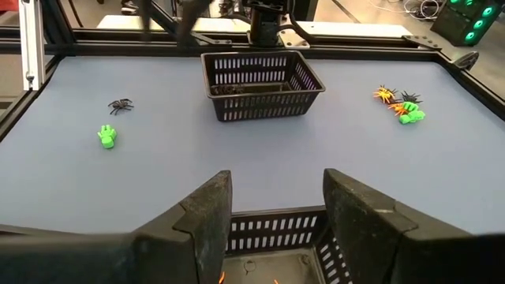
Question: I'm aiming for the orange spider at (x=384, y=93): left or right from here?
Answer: Right.

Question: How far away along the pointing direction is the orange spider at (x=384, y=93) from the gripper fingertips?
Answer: About 0.334 m.

